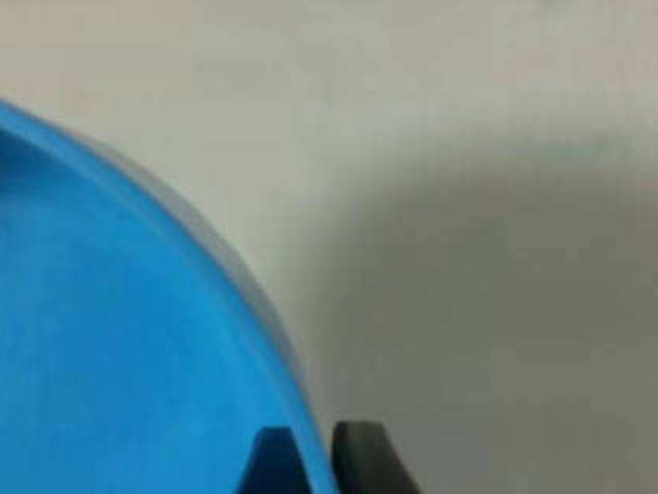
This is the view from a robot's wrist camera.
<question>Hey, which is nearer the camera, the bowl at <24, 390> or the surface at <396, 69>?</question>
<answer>The bowl at <24, 390> is closest.</answer>
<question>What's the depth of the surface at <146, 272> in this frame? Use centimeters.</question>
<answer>It's roughly 14.3 centimeters from the lens.</answer>
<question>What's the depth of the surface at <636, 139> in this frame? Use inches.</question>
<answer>The surface at <636, 139> sits about 9.9 inches away.</answer>
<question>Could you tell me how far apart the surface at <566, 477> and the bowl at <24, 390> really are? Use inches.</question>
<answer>Straight line: 6.4 inches.</answer>
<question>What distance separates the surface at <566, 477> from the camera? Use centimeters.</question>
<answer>It's about 26.0 centimeters away.</answer>
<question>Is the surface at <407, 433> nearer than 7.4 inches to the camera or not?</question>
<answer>No</answer>
